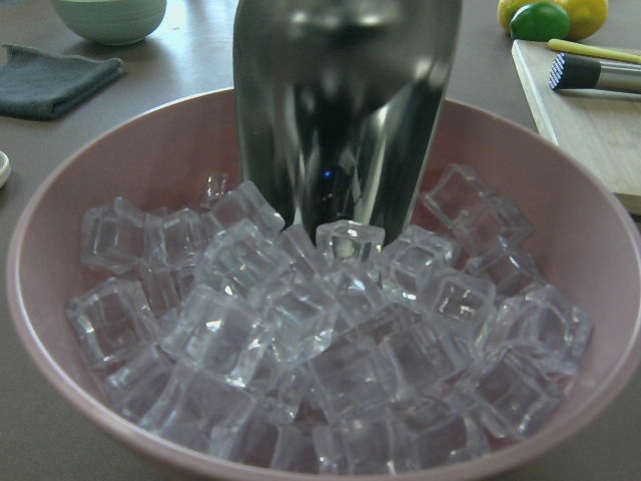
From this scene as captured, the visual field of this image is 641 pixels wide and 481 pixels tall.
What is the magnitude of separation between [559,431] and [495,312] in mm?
61

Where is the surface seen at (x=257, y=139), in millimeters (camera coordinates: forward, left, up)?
(208, 28, 46)

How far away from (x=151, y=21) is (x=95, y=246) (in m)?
0.455

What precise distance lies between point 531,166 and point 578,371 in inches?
3.82

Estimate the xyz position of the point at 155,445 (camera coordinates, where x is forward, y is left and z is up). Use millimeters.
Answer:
(97, 35, -42)

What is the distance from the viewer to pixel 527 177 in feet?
0.673

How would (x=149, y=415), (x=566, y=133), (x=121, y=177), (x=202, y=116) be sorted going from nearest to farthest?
(x=149, y=415) < (x=121, y=177) < (x=202, y=116) < (x=566, y=133)

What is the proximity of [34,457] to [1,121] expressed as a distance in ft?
1.095

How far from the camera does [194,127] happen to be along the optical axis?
233 mm

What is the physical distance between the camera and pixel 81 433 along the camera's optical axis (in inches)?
7.64

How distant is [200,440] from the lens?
12.6 cm

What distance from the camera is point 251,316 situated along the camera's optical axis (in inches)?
5.79

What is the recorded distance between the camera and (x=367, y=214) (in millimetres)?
207

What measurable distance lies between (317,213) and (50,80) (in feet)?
1.284

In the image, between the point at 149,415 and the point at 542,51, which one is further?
the point at 542,51

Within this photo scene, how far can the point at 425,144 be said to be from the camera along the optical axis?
20.5 centimetres

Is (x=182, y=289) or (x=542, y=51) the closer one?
(x=182, y=289)

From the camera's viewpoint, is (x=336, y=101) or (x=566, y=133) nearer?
(x=336, y=101)

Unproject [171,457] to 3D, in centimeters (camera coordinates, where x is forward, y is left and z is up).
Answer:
(9.4, 3.0, -4.3)

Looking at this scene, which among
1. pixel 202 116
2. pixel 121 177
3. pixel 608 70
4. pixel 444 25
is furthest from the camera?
pixel 608 70

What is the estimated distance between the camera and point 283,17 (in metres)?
0.182

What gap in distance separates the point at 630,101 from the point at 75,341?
48.3cm

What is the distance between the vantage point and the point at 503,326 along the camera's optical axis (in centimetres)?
15.7
